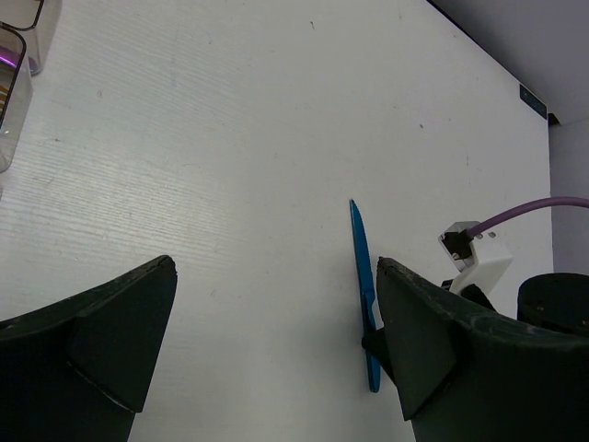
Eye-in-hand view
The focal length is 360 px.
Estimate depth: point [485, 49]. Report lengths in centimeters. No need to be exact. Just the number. 65
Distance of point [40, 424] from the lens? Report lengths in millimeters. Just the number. 73
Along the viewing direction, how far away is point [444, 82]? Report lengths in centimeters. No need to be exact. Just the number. 55
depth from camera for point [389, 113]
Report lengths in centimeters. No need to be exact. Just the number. 48
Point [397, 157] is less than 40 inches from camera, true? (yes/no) yes
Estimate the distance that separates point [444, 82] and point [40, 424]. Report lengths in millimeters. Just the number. 620
